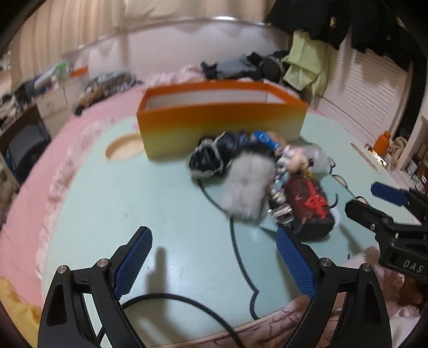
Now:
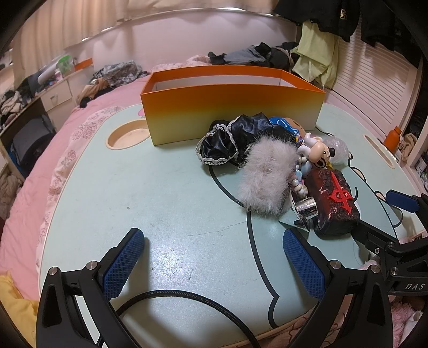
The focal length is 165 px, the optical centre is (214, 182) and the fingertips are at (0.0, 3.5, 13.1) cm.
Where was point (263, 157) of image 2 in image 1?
[242, 170]
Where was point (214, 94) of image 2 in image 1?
[203, 113]
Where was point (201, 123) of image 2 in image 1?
[191, 138]
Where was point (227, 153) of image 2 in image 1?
[212, 167]
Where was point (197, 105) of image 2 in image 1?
[187, 123]
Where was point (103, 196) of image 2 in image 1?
[103, 205]
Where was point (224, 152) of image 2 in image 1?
[210, 166]
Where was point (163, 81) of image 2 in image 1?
[157, 97]
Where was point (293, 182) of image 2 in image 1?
[270, 192]
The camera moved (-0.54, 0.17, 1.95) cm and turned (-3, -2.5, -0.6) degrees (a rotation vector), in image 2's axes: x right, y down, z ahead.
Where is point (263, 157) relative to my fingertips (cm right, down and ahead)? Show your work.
In image 1: (242, 170)
Lens distortion: too large to triangulate
Depth: about 11.0 cm
Right of the camera = (x - centre x) * depth / focal length = (263 - 214) * 11.0 / 165 = 3.3 cm
Down from the camera = (y - centre y) * depth / focal length = (157 - 182) * 11.0 / 165 = -1.7 cm
From the fingertips = (right, down, depth) - fingertips = (3.3, -1.7, 11.0) - (0.0, 3.5, 13.1) = (3.3, -5.2, -2.1) cm
Between the fingers? no
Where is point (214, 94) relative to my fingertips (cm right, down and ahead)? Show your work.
In image 1: (203, 113)
Lens distortion: too large to triangulate
Depth: about 15.0 cm
Right of the camera: about 0.1 cm
Down from the camera: about -8.9 cm
From the fingertips = (right, down, depth) - fingertips = (0.1, -8.9, 15.0) - (0.0, 3.5, 13.1) = (0.1, -12.4, 1.9) cm
Between the fingers? no
